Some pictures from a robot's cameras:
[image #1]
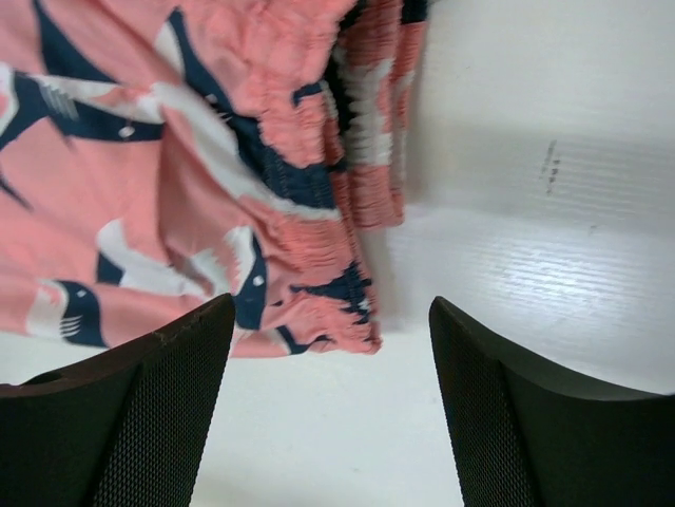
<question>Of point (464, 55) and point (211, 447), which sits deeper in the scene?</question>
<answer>Point (211, 447).</answer>
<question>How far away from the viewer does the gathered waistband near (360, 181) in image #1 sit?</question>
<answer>About 16.9 cm.</answer>
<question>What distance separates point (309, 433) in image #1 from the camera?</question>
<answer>About 27.8 cm.</answer>
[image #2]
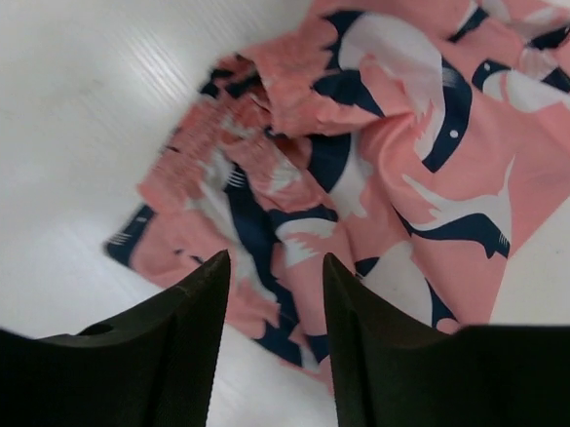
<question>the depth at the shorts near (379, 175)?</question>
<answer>About 22.1 cm.</answer>
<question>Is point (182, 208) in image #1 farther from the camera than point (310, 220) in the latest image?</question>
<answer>No.</answer>
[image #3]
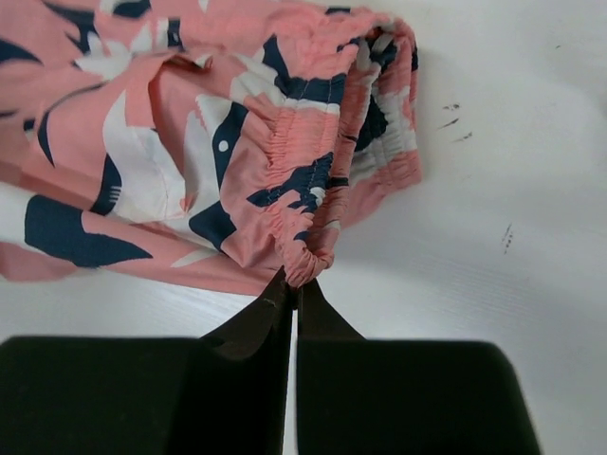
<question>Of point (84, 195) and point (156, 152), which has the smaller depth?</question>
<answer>Point (156, 152).</answer>
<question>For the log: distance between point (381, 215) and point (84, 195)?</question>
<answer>About 18.9 cm.</answer>
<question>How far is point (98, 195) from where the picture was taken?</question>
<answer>About 18.8 cm.</answer>
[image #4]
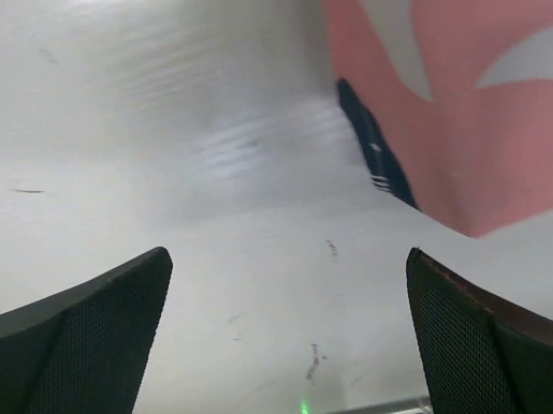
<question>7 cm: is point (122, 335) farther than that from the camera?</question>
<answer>Yes.</answer>
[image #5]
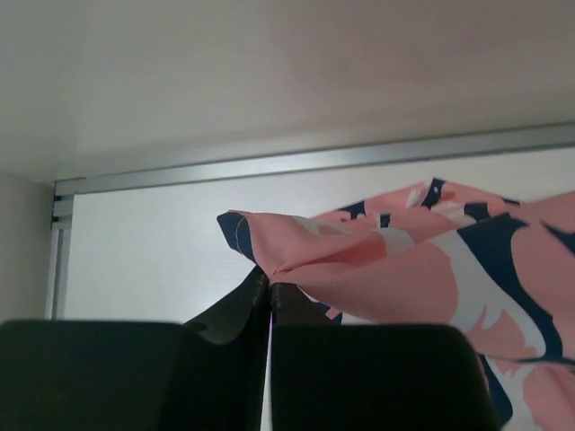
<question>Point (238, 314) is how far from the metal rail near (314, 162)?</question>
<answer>About 34.1 cm.</answer>
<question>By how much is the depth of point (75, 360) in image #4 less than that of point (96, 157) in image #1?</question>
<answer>7.3 cm.</answer>
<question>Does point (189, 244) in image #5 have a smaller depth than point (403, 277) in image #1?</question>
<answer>No.</answer>
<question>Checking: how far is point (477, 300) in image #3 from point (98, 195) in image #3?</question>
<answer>About 25.2 cm.</answer>
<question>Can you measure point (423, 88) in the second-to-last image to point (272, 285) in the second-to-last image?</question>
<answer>About 13.0 cm.</answer>
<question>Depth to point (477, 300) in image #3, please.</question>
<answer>About 26.8 cm.</answer>
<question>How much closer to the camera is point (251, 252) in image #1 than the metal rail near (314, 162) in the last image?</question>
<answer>22.4 cm.</answer>
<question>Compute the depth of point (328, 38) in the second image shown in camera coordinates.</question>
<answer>About 23.3 cm.</answer>
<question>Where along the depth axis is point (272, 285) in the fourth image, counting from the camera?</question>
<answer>About 23.4 cm.</answer>
